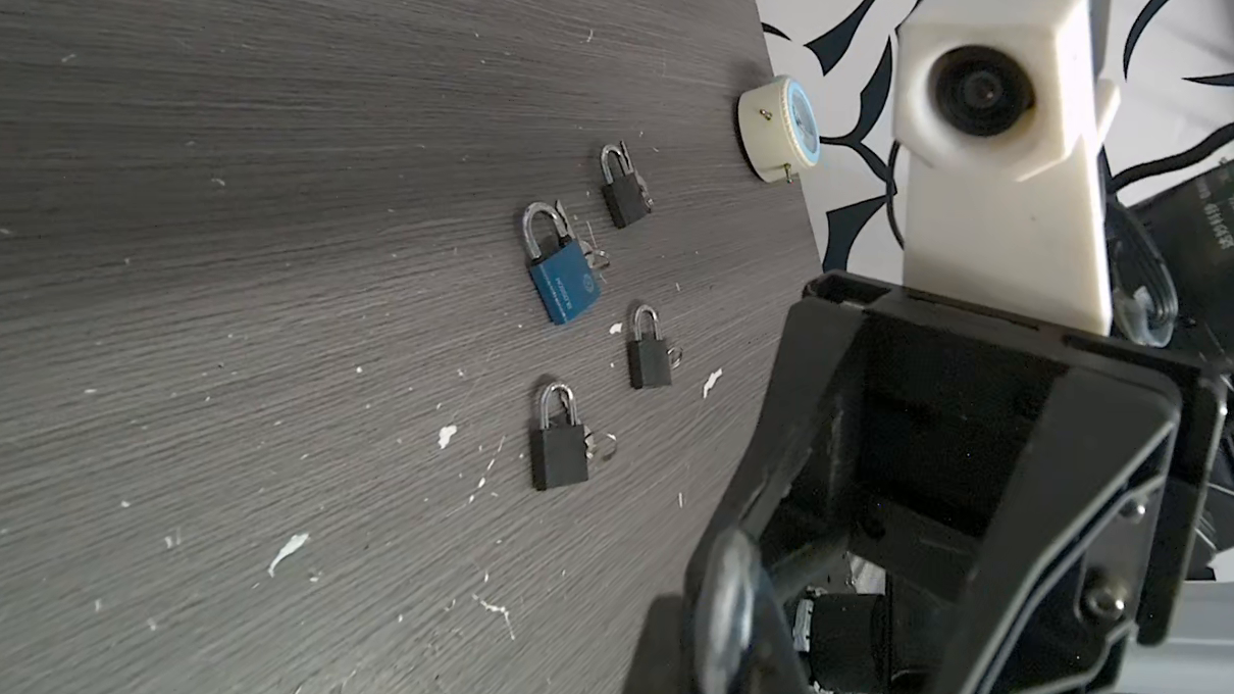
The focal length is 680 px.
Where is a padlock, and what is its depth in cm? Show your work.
Pixel: (562, 273)
Edges: (532, 203), (580, 313)
Span in the image = √((580 − 532)² + (313 − 203)²) = 120 px
True span ≈ 6.6 cm
Depth = focal length × true span ÷ span in the image = 680 × 6.6 ÷ 120 = 37.4 cm
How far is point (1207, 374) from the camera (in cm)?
14.7
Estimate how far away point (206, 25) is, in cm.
26.0
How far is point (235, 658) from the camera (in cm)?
22.5
